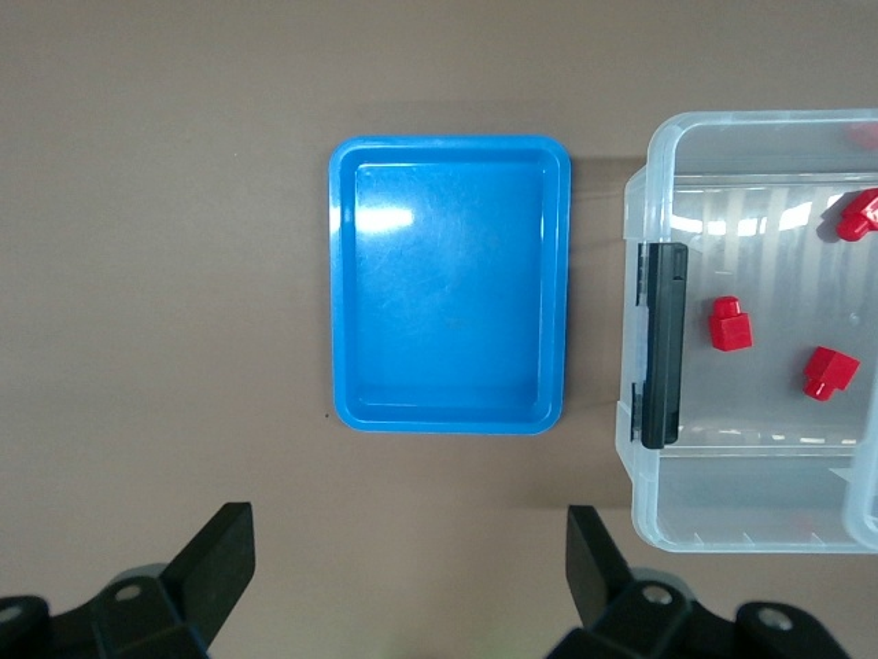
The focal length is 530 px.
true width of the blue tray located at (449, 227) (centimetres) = 27
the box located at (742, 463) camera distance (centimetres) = 63
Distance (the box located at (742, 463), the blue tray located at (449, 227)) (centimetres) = 45
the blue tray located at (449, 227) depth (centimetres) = 62
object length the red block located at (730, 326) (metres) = 0.06
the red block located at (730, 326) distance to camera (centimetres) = 58
